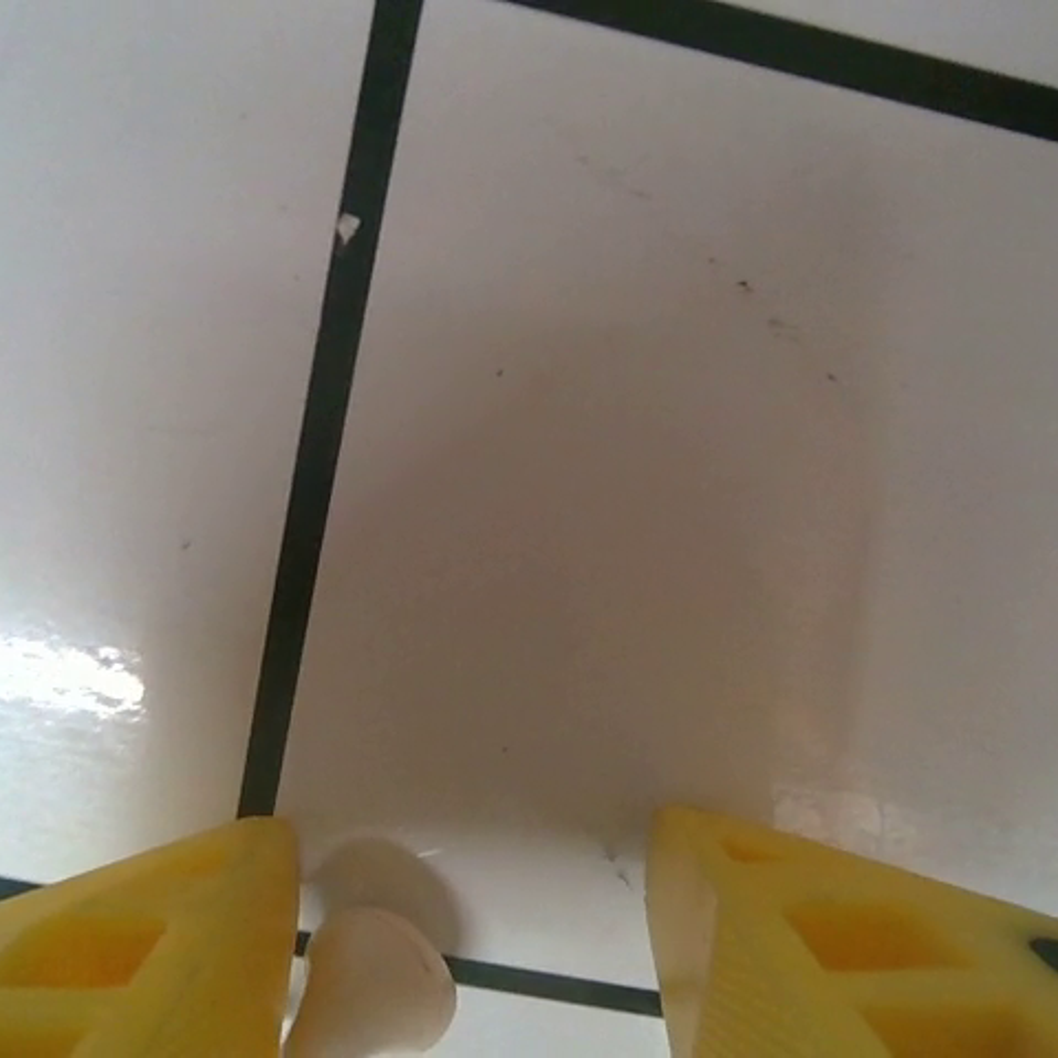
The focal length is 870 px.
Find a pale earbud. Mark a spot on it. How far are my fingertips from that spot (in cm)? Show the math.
Where the fingertips would meet: pixel (468, 859), depth: about 9.3 cm
Pale earbud: pixel (378, 997), depth: about 9.2 cm
Ahead = object depth - fingertip depth = 9.2 - 9.3 = -0.1 cm
Right of the fingertips: about -1.0 cm
Down from the fingertips: about 1.5 cm
Straight-line distance = sqrt(ahead^2 + right^2 + down^2) = sqrt((-0.1)^2 + (-1.0)^2 + 1.5^2) = 1.8 cm
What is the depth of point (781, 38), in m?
0.07
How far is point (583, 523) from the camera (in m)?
0.09
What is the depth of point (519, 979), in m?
0.10
